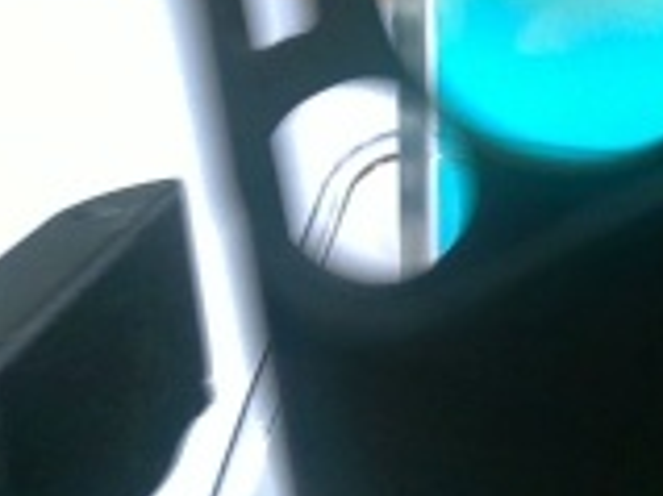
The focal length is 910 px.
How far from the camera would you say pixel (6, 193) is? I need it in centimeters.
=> About 23.3 centimeters.
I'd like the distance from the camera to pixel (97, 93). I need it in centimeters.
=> About 24.1 centimeters.
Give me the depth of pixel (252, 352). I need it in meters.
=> About 0.192 meters.
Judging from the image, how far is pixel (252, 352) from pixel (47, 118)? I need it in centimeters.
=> About 8.9 centimeters.
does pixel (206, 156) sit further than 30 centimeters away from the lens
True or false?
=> False.
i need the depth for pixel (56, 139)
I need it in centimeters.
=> About 23.7 centimeters.
